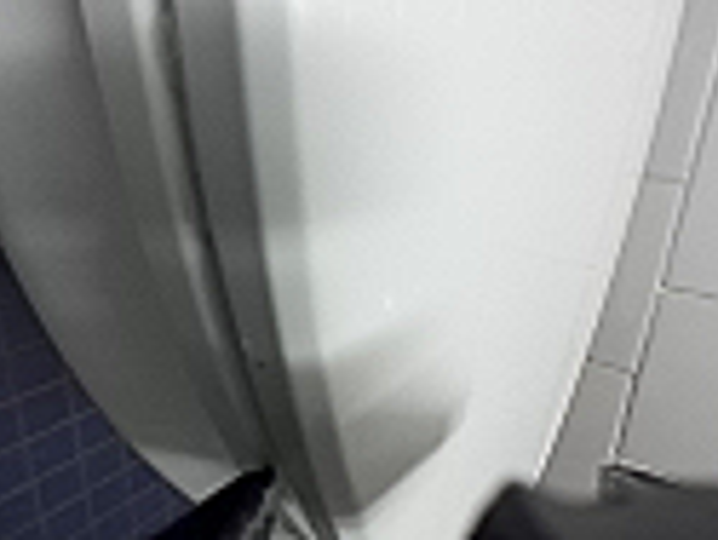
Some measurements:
<question>Which object lies further away from the lens, point (152,496) or point (709,353)?
A) point (709,353)
B) point (152,496)</question>
<answer>B) point (152,496)</answer>
<question>What distance separates point (20,445) from the camera?
A) 33 in
B) 11 in
C) 20 in</question>
<answer>C) 20 in</answer>
<question>what is distance of point (611,376) to the camera
A) 9 in
B) 18 in</question>
<answer>B) 18 in</answer>
